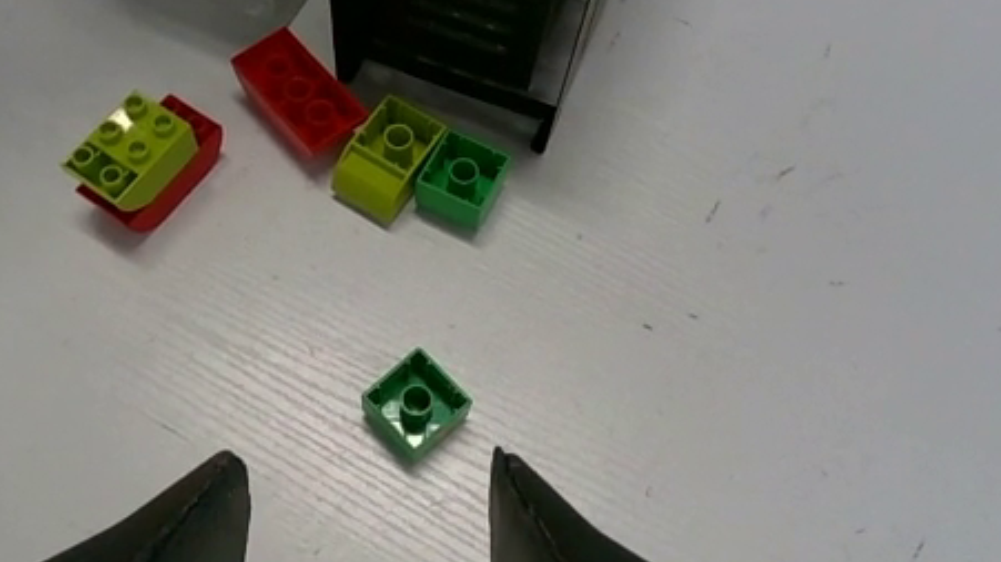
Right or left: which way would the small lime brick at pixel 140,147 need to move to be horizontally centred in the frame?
Right.
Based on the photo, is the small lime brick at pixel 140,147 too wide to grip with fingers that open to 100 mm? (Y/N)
N.
